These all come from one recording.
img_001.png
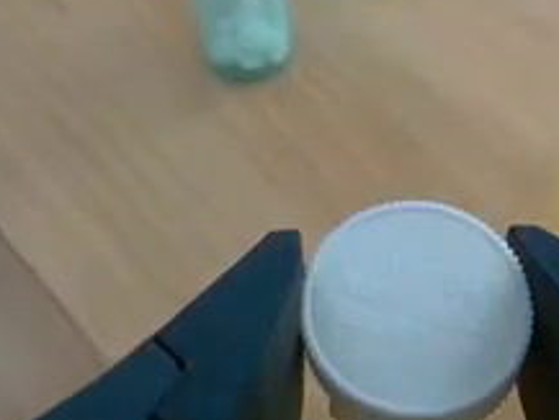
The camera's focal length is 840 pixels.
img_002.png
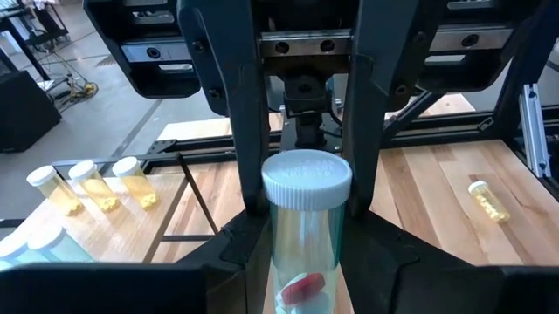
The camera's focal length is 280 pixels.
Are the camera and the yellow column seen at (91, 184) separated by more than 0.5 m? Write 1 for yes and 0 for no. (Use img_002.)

0

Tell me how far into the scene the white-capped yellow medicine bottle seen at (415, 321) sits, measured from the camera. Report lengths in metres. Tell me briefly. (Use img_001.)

Estimated at 0.092 m.

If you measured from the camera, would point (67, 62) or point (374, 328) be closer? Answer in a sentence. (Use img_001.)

Point (374, 328) is closer to the camera.

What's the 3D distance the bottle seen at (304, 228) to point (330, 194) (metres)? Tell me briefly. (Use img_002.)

0.013 m or so.

